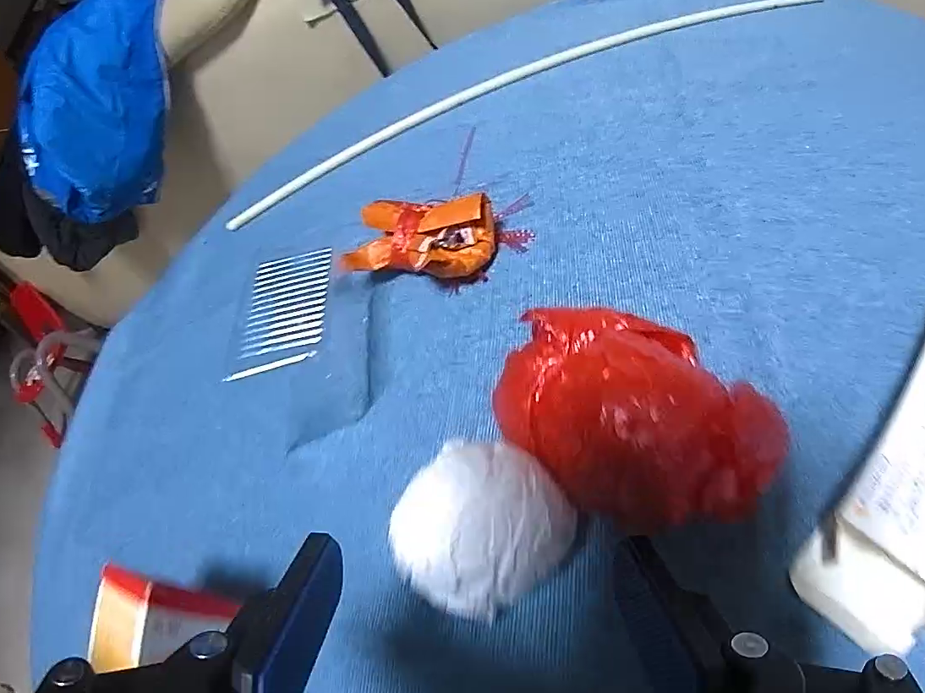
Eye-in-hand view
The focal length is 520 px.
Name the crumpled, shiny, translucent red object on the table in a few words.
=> A crumpled plastic bag
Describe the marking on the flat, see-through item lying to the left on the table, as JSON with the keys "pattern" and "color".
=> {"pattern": "parallel stripes", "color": "white"}
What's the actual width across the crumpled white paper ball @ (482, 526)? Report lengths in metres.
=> 0.044
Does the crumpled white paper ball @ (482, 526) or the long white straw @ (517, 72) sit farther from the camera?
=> long white straw
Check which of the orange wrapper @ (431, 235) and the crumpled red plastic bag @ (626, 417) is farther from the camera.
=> orange wrapper
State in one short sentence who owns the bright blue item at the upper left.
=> The photo doesn't show who owns the blue item.
